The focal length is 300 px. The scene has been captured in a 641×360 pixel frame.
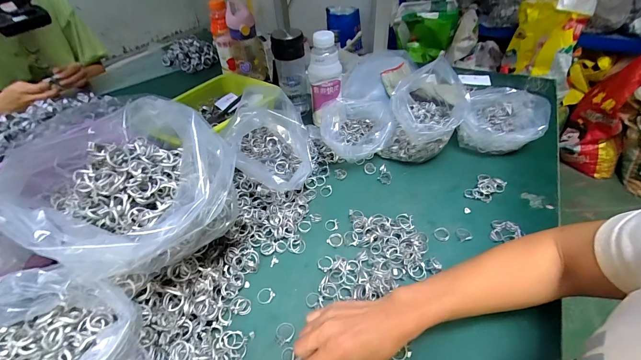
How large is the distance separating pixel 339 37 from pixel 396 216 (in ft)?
7.27

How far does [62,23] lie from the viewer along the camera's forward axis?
869 mm

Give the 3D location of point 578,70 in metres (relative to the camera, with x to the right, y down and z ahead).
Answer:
(1.263, -0.535, 1.461)

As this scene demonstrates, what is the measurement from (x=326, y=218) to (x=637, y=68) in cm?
154.9

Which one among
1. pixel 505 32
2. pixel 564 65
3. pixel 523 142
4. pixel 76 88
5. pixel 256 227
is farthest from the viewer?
pixel 505 32

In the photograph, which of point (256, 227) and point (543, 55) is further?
point (543, 55)

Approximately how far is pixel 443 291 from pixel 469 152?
37.3 cm

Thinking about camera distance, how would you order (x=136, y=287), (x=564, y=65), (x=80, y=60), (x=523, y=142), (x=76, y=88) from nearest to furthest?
(x=136, y=287), (x=523, y=142), (x=76, y=88), (x=80, y=60), (x=564, y=65)

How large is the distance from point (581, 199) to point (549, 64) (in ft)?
2.18

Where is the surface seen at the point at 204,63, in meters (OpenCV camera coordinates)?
(-0.365, -0.366, 0.939)

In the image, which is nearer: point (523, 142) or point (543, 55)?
point (523, 142)

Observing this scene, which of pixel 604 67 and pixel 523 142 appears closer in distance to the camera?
pixel 523 142

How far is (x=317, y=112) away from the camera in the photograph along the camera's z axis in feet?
2.17

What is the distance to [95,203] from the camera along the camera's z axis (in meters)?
0.28

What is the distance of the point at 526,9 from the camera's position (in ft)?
4.27

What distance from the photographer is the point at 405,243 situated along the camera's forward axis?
434mm

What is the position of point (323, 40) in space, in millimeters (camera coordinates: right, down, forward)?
(6, -260, 559)

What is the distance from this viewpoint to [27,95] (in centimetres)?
73.8

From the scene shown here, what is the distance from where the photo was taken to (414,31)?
1.50m

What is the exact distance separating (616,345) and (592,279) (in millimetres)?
122

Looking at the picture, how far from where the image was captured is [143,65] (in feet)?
3.29

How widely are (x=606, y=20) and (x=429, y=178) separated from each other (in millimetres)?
1490

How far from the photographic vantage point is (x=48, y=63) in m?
0.89
